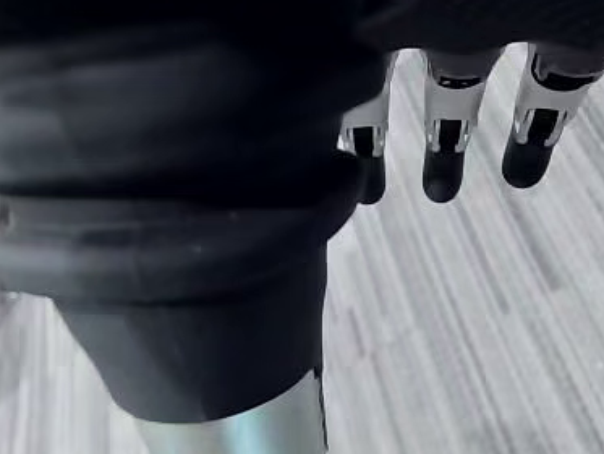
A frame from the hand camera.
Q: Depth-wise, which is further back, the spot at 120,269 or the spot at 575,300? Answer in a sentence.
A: Of the two, the spot at 120,269 and the spot at 575,300, the farther is the spot at 575,300.
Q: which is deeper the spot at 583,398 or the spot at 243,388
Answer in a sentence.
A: Between the spot at 243,388 and the spot at 583,398, the one that lies farther from the camera is the spot at 583,398.
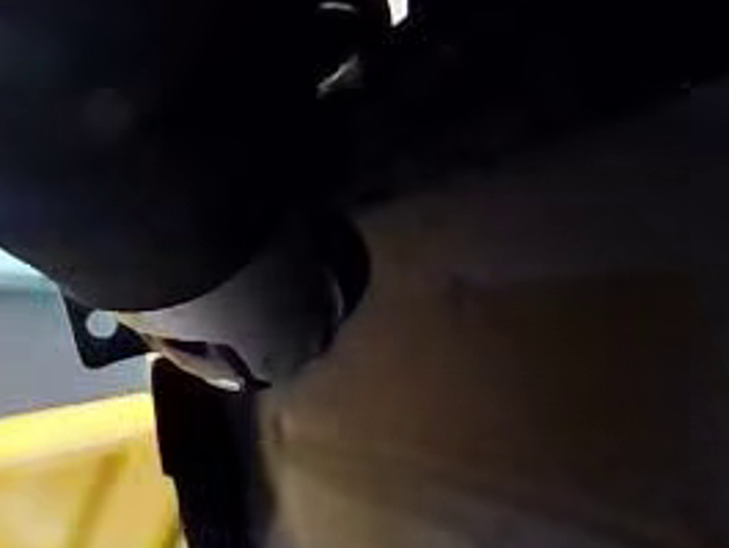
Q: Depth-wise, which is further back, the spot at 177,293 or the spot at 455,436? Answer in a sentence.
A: Of the two, the spot at 177,293 and the spot at 455,436, the farther is the spot at 455,436.
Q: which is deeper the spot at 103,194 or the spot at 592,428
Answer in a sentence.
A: Between the spot at 592,428 and the spot at 103,194, the one that lies farther from the camera is the spot at 592,428.
